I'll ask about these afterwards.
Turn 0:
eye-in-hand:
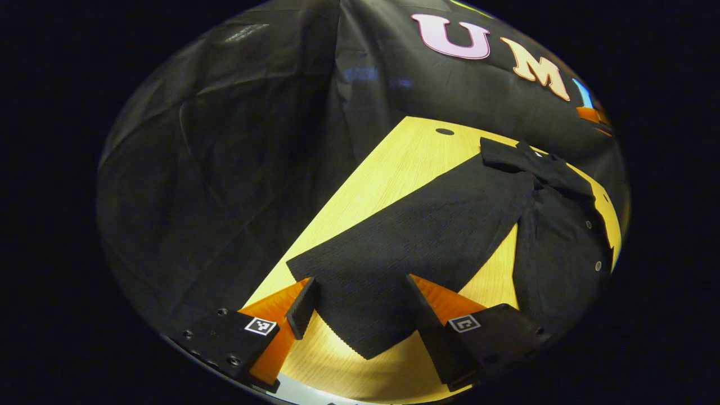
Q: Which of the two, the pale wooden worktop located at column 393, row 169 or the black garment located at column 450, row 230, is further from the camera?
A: the pale wooden worktop
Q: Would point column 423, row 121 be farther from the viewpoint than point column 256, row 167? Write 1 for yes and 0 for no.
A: 1
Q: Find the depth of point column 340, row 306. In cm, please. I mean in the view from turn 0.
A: 11.6cm
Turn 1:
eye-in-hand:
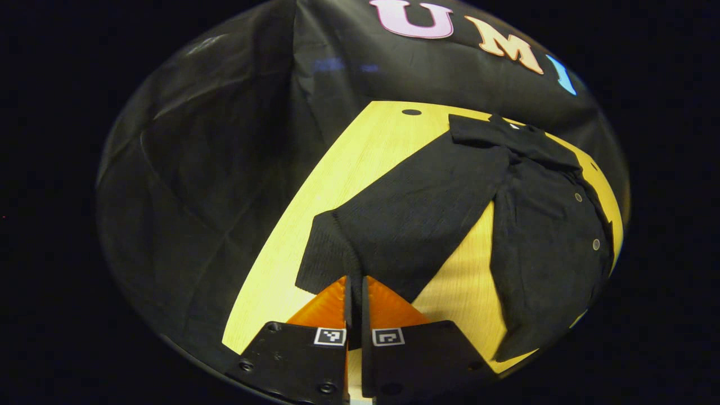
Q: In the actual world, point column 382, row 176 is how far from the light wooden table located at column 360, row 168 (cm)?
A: 4.1cm
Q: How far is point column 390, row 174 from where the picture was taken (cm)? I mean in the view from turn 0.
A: 25.8cm
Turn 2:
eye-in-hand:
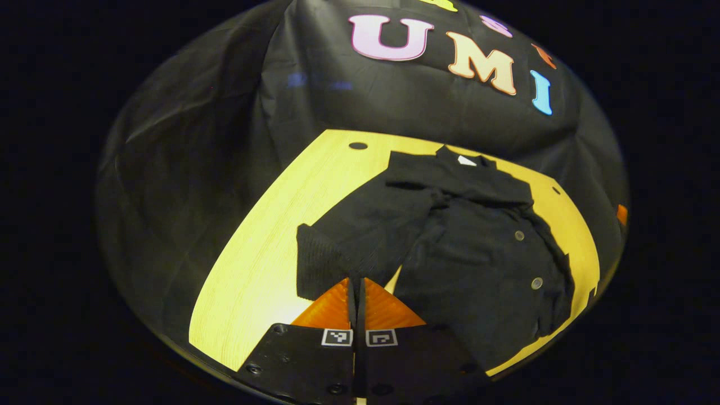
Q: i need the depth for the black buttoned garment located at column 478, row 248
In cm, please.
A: 20.4cm
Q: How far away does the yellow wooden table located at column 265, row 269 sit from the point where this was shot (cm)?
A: 17.7cm
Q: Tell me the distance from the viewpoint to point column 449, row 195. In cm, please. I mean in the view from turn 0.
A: 20.7cm
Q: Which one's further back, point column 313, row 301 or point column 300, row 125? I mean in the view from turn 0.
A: point column 300, row 125
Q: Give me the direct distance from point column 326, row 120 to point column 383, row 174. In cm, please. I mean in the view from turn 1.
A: 60.3cm
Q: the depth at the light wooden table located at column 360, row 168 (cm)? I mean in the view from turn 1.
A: 24.1cm
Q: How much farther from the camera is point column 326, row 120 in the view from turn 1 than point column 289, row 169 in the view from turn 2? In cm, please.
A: 32.8cm
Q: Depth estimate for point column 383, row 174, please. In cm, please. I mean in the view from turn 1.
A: 22.8cm
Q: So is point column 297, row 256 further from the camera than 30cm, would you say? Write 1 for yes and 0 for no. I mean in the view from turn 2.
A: 0
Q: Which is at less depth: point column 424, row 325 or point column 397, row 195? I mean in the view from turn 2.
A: point column 424, row 325
